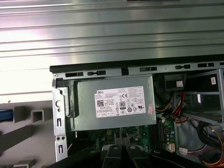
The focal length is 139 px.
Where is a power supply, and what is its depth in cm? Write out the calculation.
Location: (112, 104)
Endpoints: (77, 105), (153, 99)
Apparent size = sqrt((153 - 77)^2 + (105 - 99)^2) = 76 px
Real size: about 11.9 cm
Distance = focal length * real size / apparent size = 139 * 11.9 / 76 = 21.8 cm
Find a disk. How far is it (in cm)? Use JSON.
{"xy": [5, 115], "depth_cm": 30.4}
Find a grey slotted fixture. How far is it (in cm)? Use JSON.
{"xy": [25, 115], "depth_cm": 35.8}
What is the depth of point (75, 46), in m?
0.379
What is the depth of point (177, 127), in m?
0.368
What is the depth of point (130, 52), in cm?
38.2
